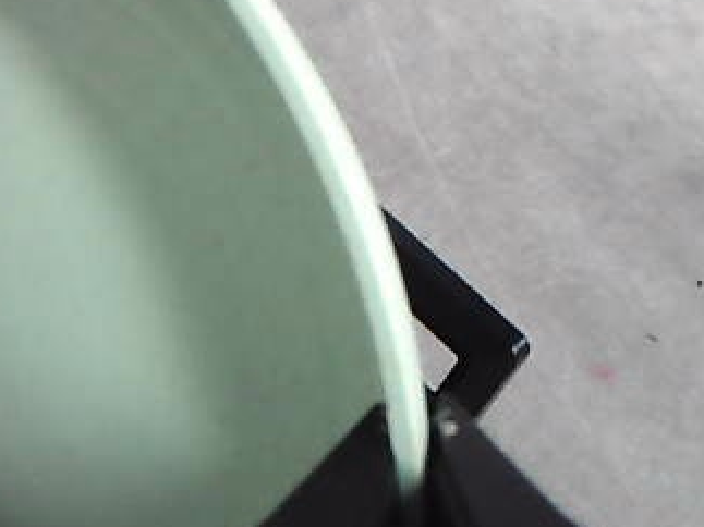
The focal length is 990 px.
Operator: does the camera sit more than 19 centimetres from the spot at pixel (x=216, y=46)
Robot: no
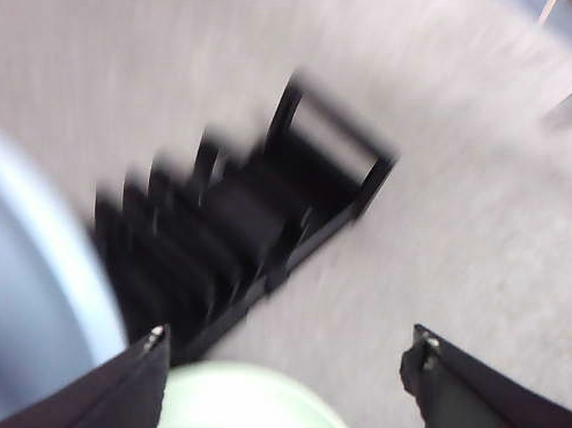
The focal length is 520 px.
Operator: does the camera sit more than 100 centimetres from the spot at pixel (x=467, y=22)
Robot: no
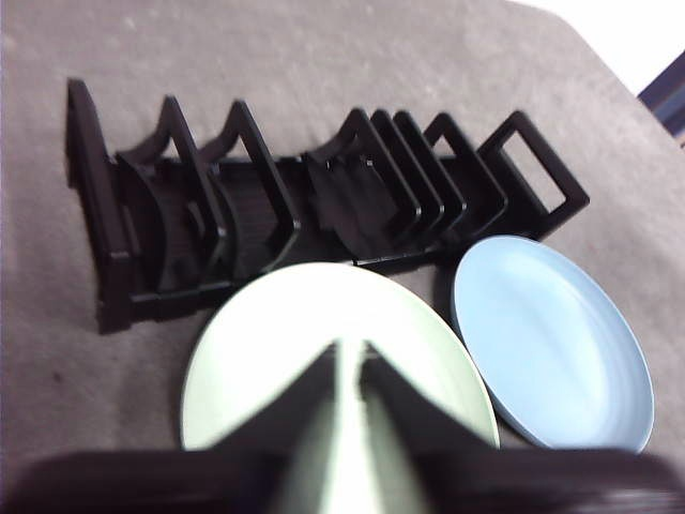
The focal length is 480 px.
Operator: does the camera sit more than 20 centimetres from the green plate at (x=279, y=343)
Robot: yes
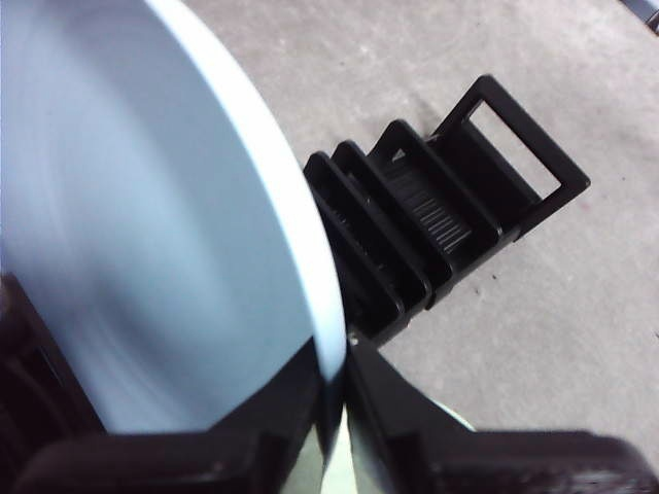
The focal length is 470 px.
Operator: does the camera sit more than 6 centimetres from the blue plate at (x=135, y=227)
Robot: yes
